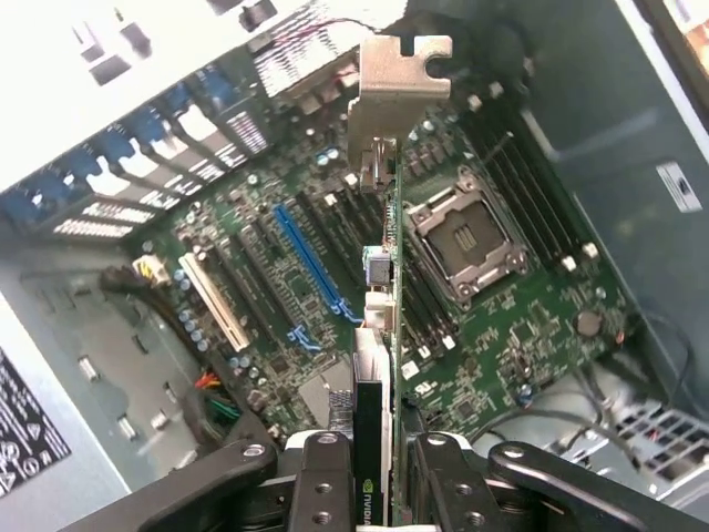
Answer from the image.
The width across the CPU socket works out to 0.08 m.
A straight line from the motherboard at (513, 298) to the CPU socket at (466, 237) would be 0.06 m long.
The distance between the camera and the CPU socket comes out to 0.36 m.
